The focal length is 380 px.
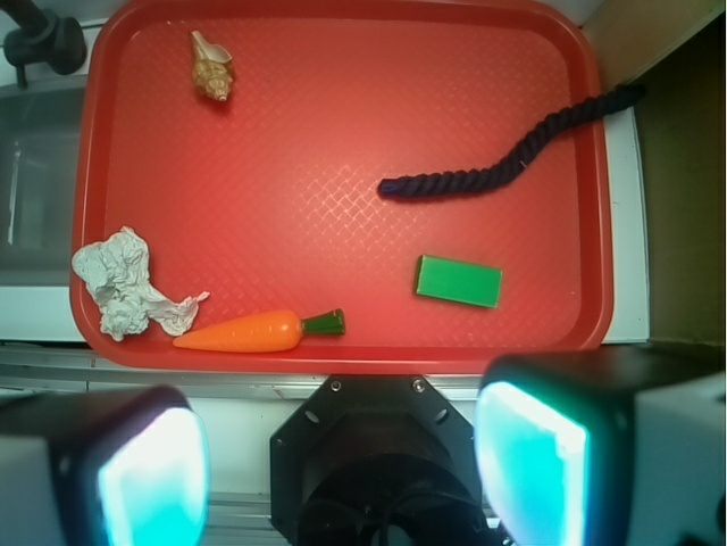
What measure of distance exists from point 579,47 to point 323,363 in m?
0.323

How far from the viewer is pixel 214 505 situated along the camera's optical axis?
27.2 cm

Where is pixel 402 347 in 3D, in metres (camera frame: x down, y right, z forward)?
(0.051, 0.043, 0.279)

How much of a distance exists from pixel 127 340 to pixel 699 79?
0.456 m

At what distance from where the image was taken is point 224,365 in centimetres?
26.0

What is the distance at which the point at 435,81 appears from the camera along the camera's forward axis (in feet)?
0.952

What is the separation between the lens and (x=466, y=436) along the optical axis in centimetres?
26.2

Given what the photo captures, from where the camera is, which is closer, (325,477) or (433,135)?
(325,477)

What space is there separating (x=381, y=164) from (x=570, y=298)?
18.1cm

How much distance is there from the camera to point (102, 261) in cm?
25.7

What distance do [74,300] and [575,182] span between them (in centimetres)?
39.3

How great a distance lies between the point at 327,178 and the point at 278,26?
0.132 m

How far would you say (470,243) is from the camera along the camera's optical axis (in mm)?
284

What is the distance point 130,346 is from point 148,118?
0.571ft

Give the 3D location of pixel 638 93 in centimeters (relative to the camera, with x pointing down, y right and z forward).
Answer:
(-14.9, 23.8, 27.8)

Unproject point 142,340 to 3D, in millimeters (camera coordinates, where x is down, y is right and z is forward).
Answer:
(45, -148, 269)

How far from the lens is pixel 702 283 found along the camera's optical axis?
251 millimetres

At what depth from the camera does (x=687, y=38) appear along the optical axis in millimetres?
210

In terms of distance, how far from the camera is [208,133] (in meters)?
0.282
